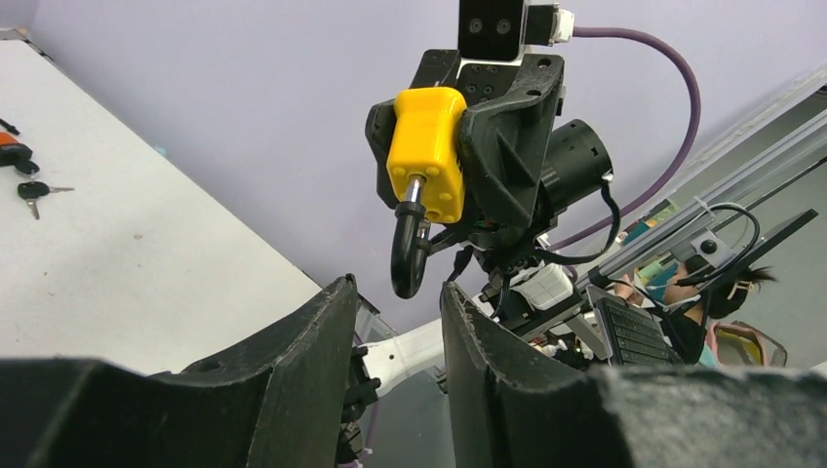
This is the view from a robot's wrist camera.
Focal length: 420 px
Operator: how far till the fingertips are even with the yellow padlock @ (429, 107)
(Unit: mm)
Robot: ~53 mm.
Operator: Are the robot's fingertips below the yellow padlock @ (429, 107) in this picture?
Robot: Yes.
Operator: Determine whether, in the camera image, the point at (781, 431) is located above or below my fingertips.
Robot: Below.
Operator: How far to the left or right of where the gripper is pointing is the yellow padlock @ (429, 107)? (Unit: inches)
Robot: Right 0.4 in.
